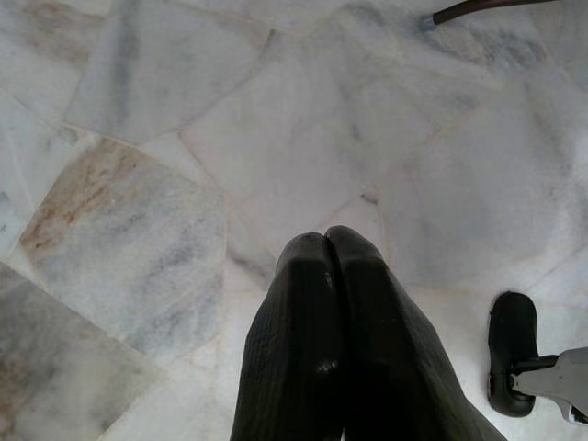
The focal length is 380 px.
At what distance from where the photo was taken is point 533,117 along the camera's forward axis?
2.214 feet

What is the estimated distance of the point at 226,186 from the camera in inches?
27.41

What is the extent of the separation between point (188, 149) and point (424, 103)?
0.456 m

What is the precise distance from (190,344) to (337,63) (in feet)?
1.957

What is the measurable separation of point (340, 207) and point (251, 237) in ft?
0.564

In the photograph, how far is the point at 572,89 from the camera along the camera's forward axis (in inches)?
26.69

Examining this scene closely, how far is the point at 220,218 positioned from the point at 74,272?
299 mm

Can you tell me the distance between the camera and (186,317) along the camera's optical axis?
2.196 feet

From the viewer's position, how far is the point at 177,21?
765 millimetres

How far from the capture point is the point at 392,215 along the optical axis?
66.5cm

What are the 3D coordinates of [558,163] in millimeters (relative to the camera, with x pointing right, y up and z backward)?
(472, 103, -660)

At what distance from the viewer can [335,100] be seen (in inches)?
27.78

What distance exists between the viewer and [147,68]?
29.60 inches

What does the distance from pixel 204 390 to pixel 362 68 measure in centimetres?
66.5

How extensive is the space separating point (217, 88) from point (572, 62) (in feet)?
2.216

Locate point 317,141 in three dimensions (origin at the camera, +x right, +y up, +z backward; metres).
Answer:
(0.040, 0.149, -0.696)

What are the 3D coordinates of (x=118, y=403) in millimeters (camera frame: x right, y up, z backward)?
(-320, -328, -661)

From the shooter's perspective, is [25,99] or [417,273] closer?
[417,273]

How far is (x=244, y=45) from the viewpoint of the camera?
74.0 centimetres
